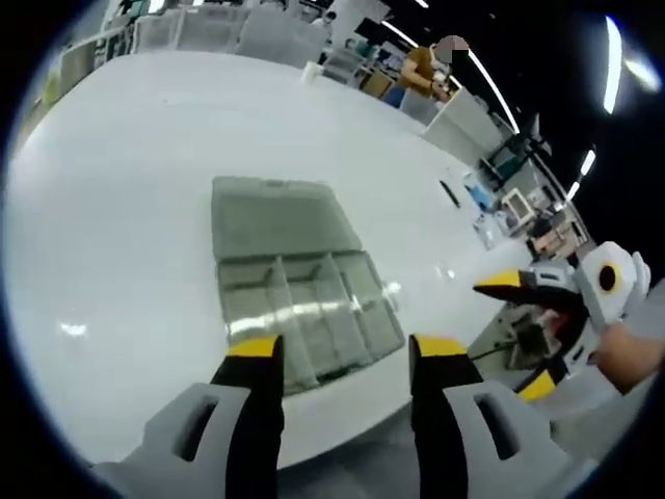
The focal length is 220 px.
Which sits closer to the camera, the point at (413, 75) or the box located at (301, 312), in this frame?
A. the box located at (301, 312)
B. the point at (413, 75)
A.
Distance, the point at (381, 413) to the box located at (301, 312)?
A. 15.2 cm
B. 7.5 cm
A.
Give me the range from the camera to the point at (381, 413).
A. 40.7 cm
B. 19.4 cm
B.
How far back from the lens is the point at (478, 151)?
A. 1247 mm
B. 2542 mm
A.
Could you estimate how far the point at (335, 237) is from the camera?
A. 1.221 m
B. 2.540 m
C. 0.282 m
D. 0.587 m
C.
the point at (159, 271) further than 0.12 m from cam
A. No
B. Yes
B.
